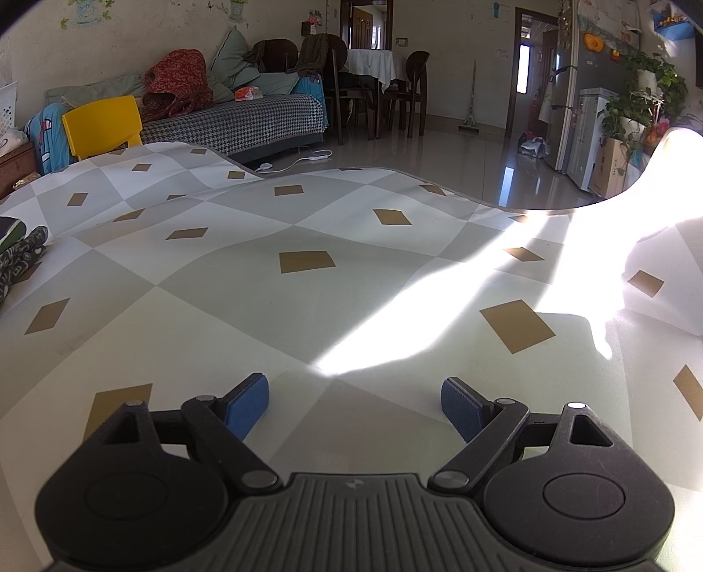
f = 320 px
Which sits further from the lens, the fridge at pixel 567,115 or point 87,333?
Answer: The fridge at pixel 567,115
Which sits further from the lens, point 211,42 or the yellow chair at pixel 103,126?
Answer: Point 211,42
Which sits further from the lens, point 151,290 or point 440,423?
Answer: Point 151,290
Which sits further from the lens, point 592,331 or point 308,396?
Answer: Point 592,331
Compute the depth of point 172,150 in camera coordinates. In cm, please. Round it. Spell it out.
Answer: Seventy-seven centimetres
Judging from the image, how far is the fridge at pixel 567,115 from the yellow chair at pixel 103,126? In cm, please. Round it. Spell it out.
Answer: Two hundred eighty-six centimetres
